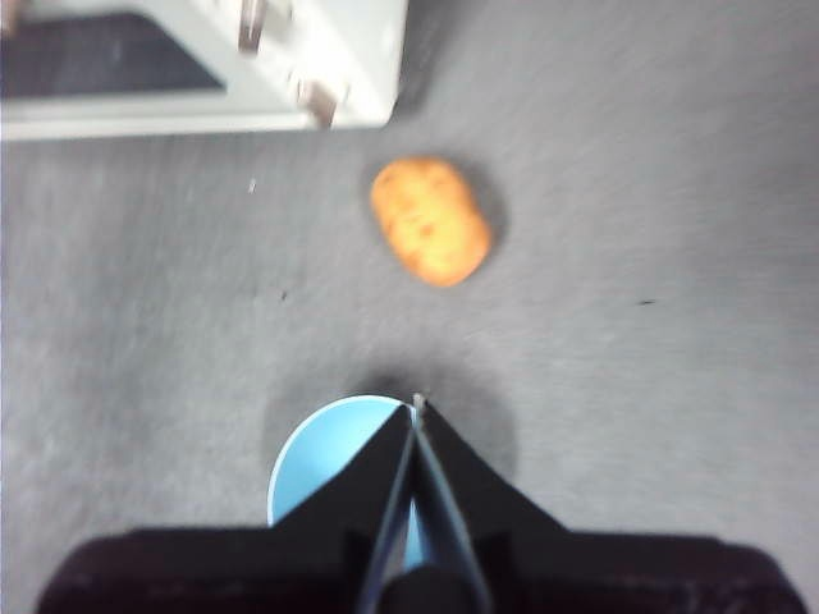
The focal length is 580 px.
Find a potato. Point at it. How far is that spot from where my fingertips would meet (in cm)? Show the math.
Where the fingertips would meet: at (419, 416), depth ~ 13.4 cm
Potato: at (433, 219), depth ~ 34.5 cm
Ahead = object depth - fingertip depth = 34.5 - 13.4 = 21.1 cm
Right of the fingertips ~ 0.8 cm
Down from the fingertips ~ -7.7 cm
Straight-line distance = sqrt(ahead**2 + right**2 + down**2) = sqrt(21.1**2 + 0.8**2 + (-7.7)**2) = 22.5 cm
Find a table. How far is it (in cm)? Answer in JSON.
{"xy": [666, 384], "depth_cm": 34.4}
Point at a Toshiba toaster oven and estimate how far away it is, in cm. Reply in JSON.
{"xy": [255, 78], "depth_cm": 36.1}
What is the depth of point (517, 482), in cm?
35.6
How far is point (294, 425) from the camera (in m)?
0.402
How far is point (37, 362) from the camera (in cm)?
47.0
